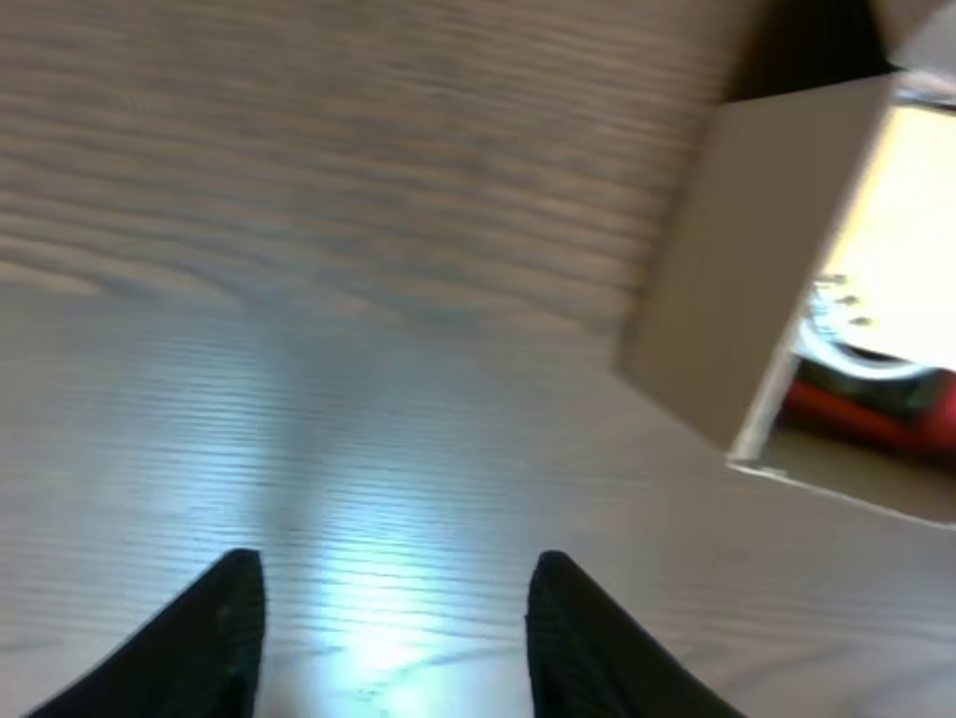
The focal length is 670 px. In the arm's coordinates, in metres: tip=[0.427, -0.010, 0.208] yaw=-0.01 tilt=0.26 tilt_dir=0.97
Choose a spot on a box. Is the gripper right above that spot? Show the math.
Box: at (708, 360)
Spot straight below the gripper: (319, 308)
Gap right in the picture ≈ 0.162 m
Gap up in the picture ≈ -0.014 m
Picture right, in the arm's axes = (cos(yaw), sin(yaw)) = (cos(-0.01), sin(-0.01)) = (1.000, -0.010)
Picture up, in the arm's axes = (-sin(yaw), cos(yaw)) = (0.010, 1.000)
Move = gap right × picture right + gap up × picture up = 0.162 × (1.000, -0.010) + (-0.014) × (0.010, 1.000) = (0.162, -0.016) m
Target = tip + move = (0.427, -0.010) + (0.162, -0.016) = (0.589, -0.026) m
Distance to move = √(0.162² + (-0.016)²) = 0.163 m
Lined up (within 0.02 m)? 0.163 ≥ 0.02, so no
